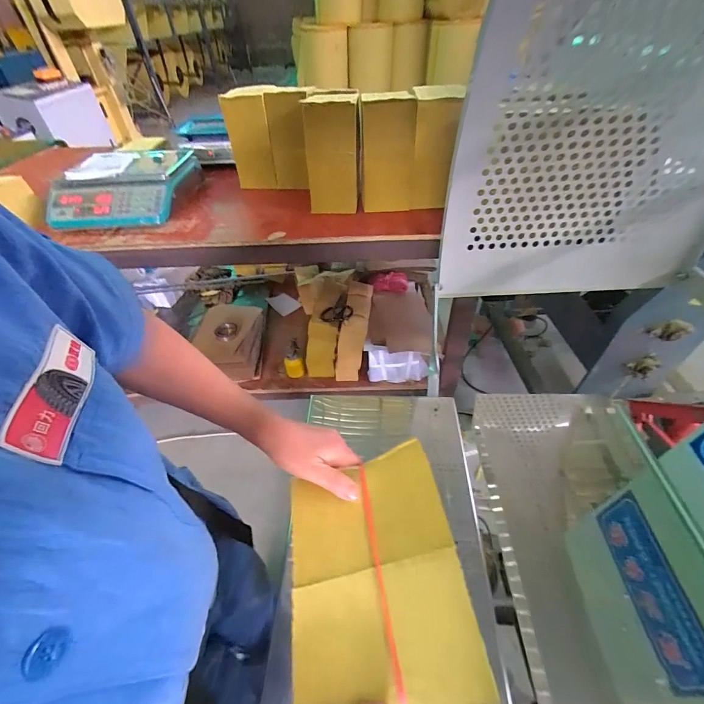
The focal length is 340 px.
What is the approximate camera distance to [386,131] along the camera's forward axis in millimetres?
815

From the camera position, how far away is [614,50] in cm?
42.3

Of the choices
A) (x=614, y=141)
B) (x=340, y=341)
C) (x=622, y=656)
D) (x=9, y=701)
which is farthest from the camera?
(x=340, y=341)

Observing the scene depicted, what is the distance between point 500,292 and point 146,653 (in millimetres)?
715

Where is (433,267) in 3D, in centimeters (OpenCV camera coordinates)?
(29.8, -30.9, 126.3)

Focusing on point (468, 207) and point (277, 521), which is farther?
point (277, 521)

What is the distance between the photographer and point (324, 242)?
80.5 centimetres

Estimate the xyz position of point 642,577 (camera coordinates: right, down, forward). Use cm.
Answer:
(43.8, 34.0, 52.0)

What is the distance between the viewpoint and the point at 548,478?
0.90 m

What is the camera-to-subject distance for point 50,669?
0.14m

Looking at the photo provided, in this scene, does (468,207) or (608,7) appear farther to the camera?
(468,207)

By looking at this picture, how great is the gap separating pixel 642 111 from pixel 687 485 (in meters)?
0.53

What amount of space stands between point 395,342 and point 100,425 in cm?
90.2

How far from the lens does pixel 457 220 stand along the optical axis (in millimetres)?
610

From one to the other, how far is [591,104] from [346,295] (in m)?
0.79

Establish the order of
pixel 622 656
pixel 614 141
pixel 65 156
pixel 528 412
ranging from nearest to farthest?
1. pixel 614 141
2. pixel 622 656
3. pixel 528 412
4. pixel 65 156

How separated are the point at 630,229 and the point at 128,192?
3.490ft

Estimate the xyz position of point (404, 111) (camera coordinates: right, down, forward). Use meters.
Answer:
(0.115, -0.530, 0.758)

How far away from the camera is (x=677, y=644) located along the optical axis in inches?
18.38

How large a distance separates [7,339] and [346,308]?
36.42 inches

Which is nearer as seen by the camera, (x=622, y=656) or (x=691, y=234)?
(x=691, y=234)

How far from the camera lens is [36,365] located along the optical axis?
0.17m

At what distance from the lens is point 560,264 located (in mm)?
664
